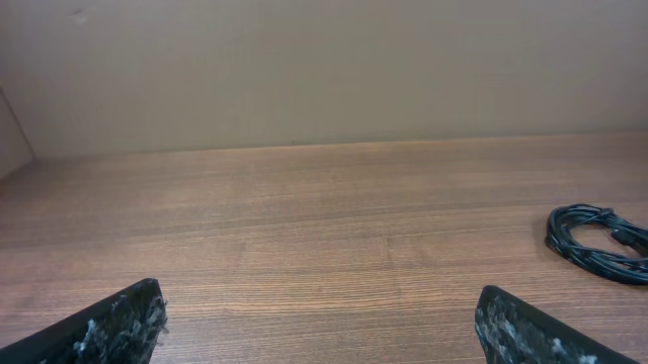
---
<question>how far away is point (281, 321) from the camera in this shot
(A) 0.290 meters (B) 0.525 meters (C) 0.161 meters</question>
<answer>(A)</answer>
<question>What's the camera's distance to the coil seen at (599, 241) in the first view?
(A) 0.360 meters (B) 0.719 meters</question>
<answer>(A)</answer>
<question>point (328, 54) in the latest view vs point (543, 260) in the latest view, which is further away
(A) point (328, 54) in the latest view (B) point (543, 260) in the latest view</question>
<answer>(A)</answer>
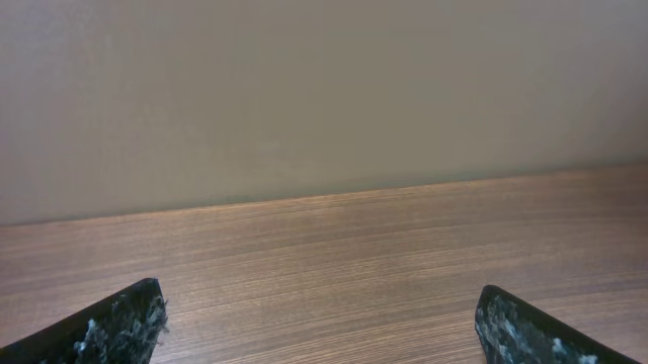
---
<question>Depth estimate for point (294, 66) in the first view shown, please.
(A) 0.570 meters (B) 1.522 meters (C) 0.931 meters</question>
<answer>(A)</answer>
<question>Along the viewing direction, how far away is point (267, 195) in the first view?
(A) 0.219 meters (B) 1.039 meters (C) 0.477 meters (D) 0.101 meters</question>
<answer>(C)</answer>
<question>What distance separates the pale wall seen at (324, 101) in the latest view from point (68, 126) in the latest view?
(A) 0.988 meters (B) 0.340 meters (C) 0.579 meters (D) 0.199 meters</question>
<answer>(B)</answer>
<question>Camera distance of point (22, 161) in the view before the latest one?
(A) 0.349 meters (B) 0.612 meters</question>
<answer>(B)</answer>
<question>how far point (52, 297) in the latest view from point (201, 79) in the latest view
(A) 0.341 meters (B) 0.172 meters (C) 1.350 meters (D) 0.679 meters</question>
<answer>(A)</answer>
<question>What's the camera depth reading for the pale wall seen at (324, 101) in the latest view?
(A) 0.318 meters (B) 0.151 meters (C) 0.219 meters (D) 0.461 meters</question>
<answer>(D)</answer>
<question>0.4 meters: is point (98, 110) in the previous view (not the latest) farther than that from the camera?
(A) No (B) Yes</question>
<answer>(B)</answer>
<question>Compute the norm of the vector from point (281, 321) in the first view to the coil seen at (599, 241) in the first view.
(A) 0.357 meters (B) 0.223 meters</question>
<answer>(A)</answer>
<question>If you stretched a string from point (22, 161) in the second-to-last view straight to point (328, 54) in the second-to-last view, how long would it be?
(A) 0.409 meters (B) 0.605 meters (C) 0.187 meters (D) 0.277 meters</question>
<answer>(B)</answer>
